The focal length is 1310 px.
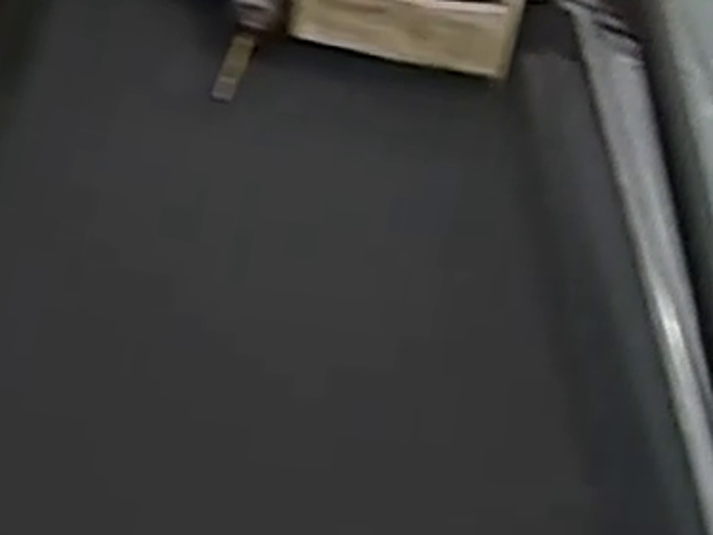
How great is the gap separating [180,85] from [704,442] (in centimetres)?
47.3

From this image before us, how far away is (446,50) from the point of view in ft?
3.44

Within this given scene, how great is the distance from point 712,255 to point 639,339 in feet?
0.22

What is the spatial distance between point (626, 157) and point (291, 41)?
11.12 inches

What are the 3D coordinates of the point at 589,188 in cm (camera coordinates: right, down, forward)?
(16.5, -5.6, 95.0)

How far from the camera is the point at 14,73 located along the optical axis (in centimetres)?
95.5

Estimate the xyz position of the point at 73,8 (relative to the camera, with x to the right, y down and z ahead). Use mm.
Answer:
(-232, -212, 1070)

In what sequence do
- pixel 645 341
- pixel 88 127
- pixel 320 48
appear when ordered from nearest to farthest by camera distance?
pixel 645 341 < pixel 88 127 < pixel 320 48

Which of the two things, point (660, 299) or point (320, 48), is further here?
point (320, 48)

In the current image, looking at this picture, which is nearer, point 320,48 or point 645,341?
point 645,341

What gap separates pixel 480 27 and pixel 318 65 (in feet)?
0.43

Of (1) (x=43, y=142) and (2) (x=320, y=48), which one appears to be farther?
(2) (x=320, y=48)

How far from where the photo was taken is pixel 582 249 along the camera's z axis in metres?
0.89

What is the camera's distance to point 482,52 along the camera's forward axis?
1.05 m

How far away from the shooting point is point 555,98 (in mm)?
1056

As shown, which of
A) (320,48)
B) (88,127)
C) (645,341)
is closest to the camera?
(645,341)

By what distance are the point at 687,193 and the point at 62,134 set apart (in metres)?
0.42

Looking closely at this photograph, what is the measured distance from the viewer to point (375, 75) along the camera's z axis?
105.6 centimetres

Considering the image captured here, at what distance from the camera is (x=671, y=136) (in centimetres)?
88.5

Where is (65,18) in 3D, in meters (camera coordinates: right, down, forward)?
(-0.235, -0.202, 1.056)

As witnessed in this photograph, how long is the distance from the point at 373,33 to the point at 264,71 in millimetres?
95

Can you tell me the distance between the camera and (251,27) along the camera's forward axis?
103.2cm

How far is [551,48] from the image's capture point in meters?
1.12
